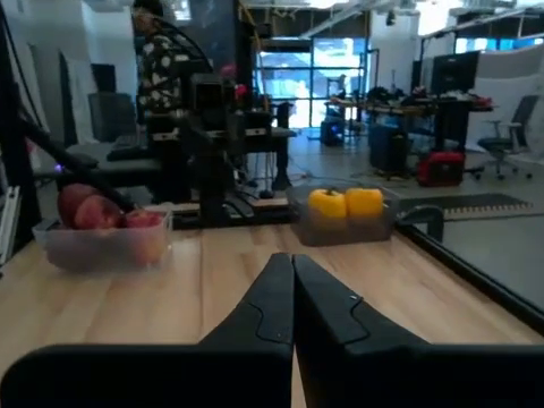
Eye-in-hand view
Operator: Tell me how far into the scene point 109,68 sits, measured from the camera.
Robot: 4.99 m.
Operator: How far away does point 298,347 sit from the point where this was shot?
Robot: 0.09 m.
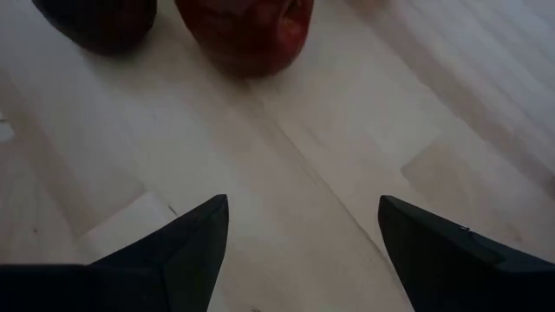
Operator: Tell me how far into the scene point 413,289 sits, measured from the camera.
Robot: 0.08 m.
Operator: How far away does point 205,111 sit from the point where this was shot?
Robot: 0.19 m.
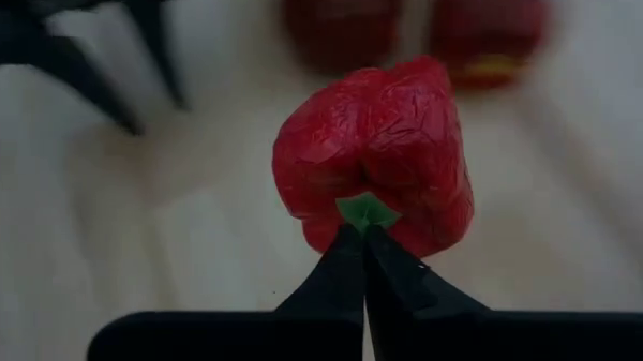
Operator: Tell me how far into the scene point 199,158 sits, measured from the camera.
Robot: 0.24 m.
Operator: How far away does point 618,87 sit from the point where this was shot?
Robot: 0.22 m.
